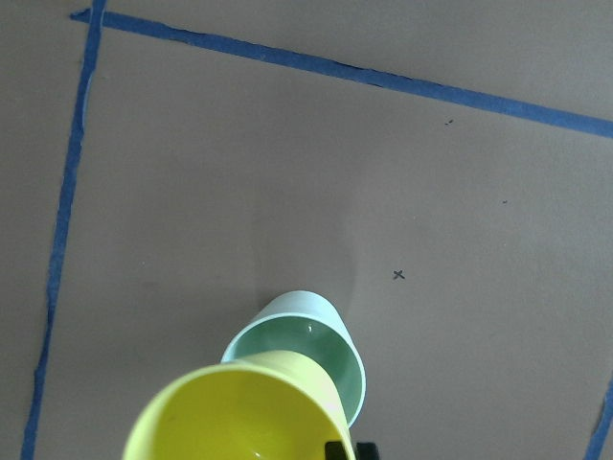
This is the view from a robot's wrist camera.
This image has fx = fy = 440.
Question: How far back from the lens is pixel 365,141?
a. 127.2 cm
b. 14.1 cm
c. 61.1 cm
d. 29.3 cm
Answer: d

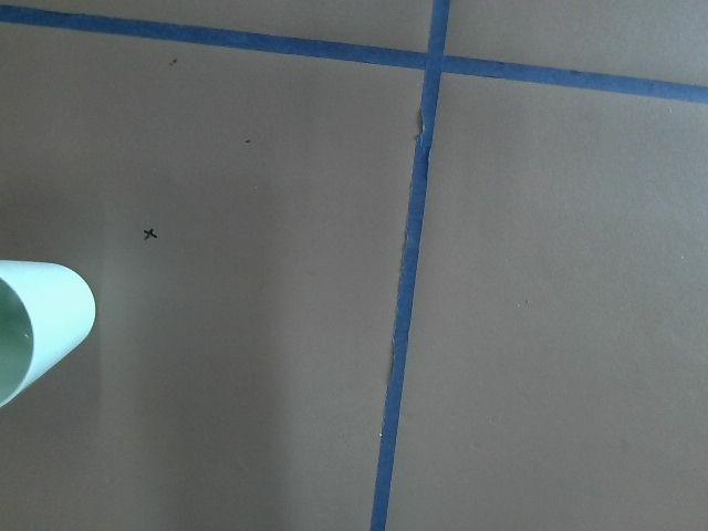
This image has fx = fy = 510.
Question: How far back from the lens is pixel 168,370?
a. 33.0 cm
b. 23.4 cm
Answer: a

